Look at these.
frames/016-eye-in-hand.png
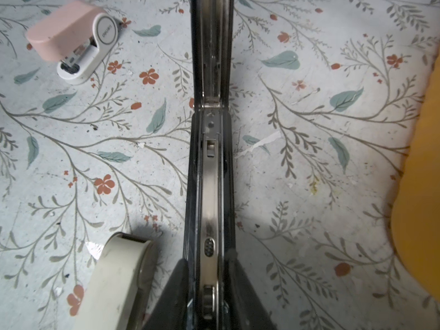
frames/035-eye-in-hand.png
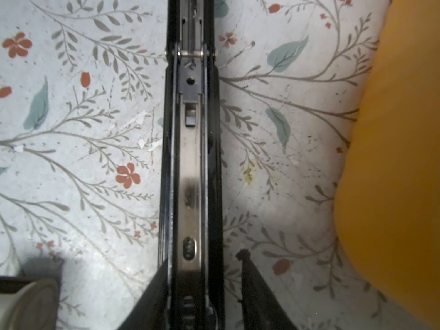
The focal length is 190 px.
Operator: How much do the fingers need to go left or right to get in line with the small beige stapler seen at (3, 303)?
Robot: left 0.086 m
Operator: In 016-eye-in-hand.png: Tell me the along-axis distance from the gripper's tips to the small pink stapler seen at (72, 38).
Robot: 0.115 m
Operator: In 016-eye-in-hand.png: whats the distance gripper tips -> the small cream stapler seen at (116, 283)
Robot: 0.048 m
